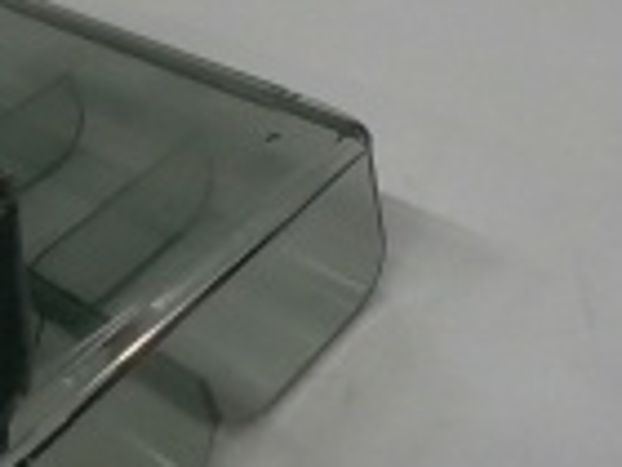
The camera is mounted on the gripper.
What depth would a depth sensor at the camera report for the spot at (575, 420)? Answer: approximately 0.207 metres
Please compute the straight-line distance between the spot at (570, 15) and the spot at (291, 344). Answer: approximately 0.166 metres
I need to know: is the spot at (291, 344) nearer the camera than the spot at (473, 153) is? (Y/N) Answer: Y
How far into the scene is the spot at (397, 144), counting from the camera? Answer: approximately 0.286 metres
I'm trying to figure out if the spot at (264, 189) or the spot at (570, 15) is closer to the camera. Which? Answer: the spot at (264, 189)
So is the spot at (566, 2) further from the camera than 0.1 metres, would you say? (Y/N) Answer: Y
